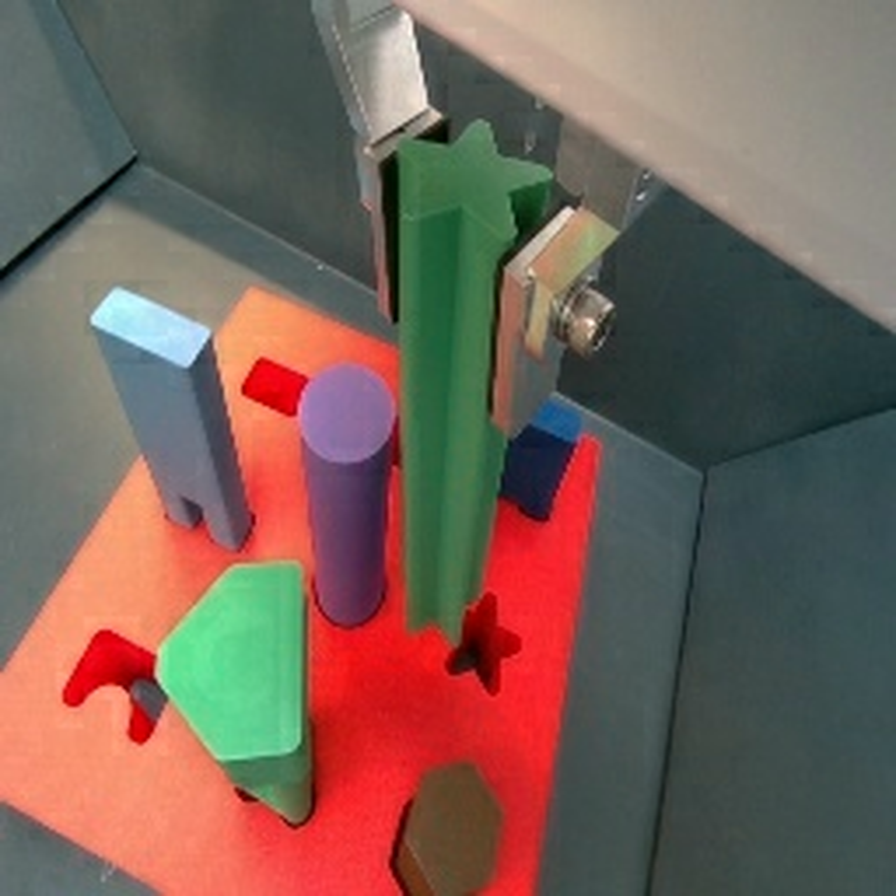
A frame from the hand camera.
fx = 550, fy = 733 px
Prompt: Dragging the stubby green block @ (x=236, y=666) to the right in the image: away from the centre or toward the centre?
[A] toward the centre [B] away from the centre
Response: [A] toward the centre

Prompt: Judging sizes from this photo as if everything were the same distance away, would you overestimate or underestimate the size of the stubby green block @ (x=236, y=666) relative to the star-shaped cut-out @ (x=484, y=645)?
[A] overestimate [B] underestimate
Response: [A] overestimate

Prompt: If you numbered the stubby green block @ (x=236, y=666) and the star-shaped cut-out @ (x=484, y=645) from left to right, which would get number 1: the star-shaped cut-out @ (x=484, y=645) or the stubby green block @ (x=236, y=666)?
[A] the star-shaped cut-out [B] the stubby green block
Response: [B] the stubby green block

